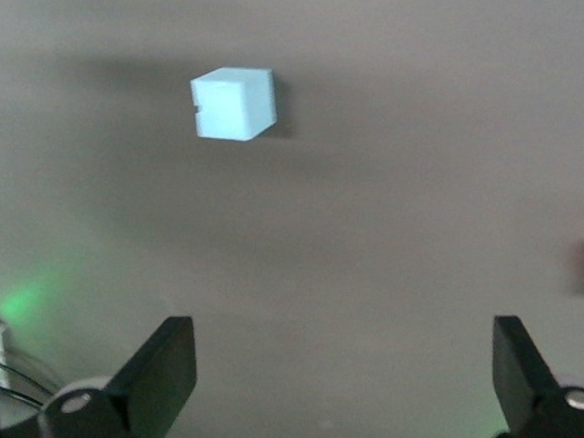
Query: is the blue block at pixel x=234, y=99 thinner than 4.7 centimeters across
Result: no
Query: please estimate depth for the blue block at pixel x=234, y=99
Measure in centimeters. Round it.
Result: ~51 centimeters
